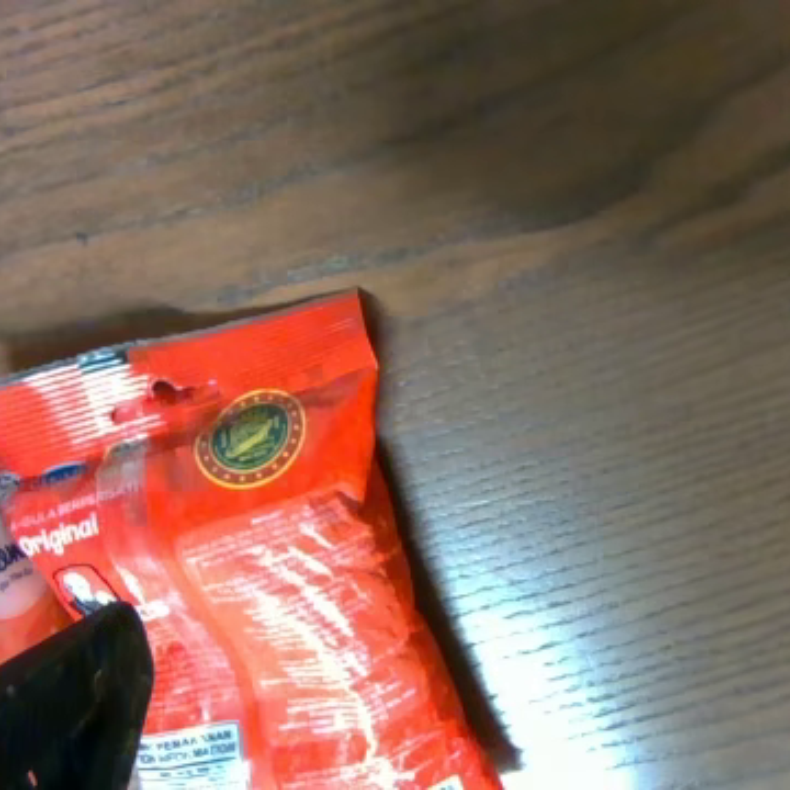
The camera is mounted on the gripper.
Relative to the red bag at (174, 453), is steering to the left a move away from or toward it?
toward

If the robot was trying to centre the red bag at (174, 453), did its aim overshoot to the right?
yes

